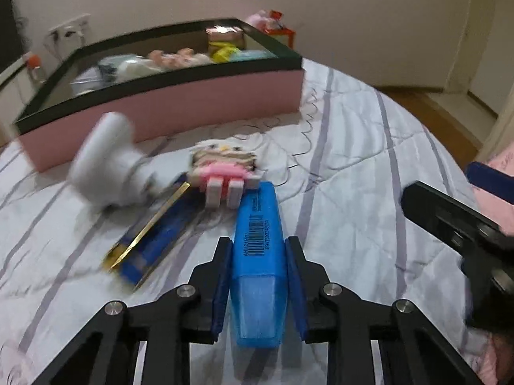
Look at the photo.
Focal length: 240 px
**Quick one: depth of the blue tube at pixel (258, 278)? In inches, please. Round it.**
The blue tube at pixel (258, 278) sits about 4 in away.

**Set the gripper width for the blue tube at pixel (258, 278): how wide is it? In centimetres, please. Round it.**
2 cm

